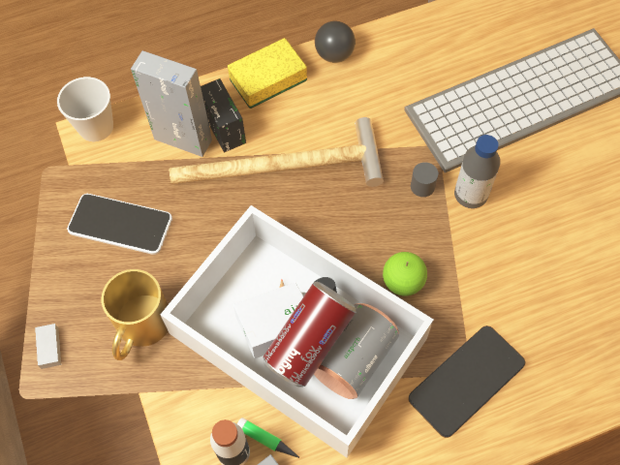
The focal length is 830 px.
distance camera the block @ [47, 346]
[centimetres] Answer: 114.7
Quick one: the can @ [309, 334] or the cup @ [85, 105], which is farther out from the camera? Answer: cup
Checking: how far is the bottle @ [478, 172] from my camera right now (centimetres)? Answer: 116.5
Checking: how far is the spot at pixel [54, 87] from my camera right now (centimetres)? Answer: 230.2
